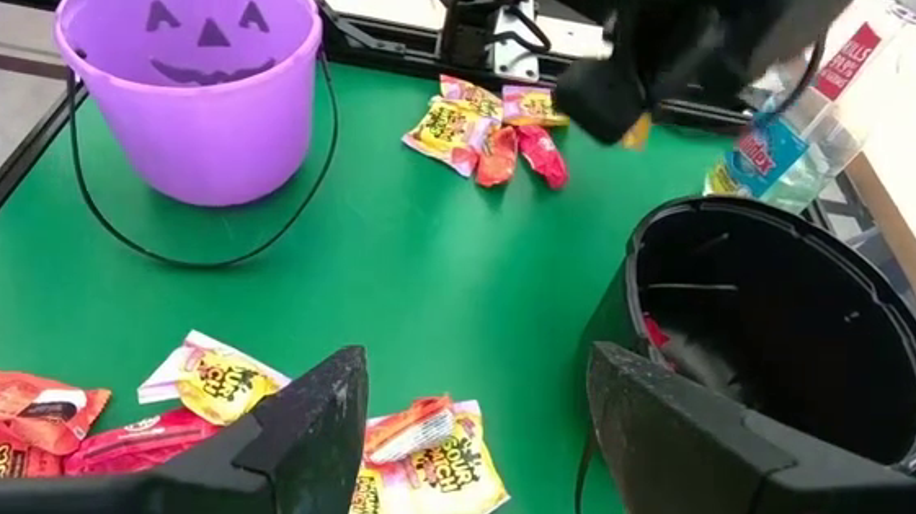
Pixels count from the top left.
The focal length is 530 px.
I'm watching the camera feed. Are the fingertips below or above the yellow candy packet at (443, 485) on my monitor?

above

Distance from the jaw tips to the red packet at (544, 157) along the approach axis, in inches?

16.9 inches

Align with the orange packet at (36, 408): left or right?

left

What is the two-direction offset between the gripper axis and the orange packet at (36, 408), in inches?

left by 9.3 inches; down by 4.6 inches

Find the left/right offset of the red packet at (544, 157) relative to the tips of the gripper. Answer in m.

right by 0.107 metres

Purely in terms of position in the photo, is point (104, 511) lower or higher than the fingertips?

lower

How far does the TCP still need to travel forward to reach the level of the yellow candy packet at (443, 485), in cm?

17.0 centimetres

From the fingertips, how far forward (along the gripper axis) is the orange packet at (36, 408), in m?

0.164 metres

